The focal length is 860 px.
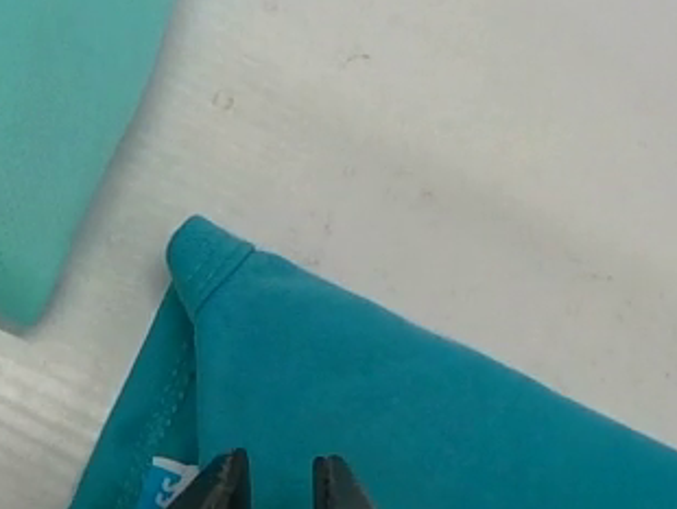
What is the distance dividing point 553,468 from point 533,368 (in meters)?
0.031

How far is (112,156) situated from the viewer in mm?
198

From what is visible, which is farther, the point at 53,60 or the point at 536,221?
the point at 536,221

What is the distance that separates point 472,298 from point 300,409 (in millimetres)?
63

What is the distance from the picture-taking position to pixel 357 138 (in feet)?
0.733

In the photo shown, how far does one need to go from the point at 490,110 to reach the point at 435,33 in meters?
0.025

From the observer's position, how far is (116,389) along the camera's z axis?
0.183m

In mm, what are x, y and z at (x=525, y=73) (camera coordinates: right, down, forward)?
(52, -50, 249)

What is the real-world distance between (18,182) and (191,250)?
0.132 ft

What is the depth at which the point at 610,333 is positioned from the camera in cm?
23.6

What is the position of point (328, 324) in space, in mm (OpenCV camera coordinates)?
(-2, 16, 192)

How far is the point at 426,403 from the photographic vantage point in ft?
0.634

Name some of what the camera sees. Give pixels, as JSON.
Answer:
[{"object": "small white label", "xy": [169, 479]}]

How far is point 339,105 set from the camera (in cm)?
22.4

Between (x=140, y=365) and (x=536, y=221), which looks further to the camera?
(x=536, y=221)

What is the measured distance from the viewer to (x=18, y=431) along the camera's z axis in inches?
6.83

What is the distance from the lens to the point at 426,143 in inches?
9.09

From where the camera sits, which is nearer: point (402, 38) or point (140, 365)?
point (140, 365)
